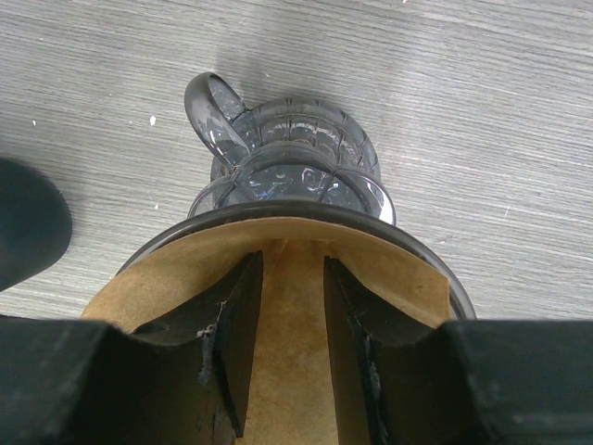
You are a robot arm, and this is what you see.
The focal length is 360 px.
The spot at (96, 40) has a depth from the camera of 22cm.
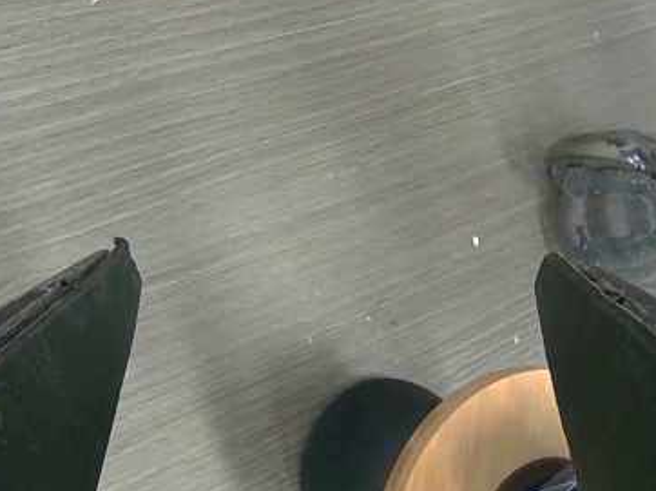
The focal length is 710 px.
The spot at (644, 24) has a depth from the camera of 47cm.
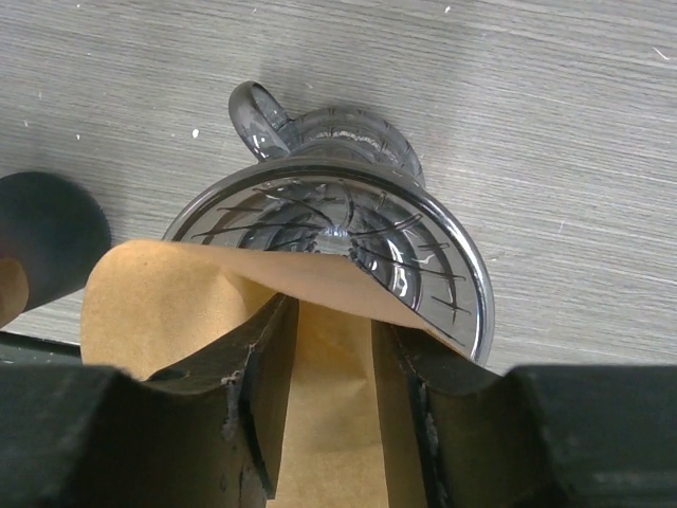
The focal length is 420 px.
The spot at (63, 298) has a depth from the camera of 32cm.
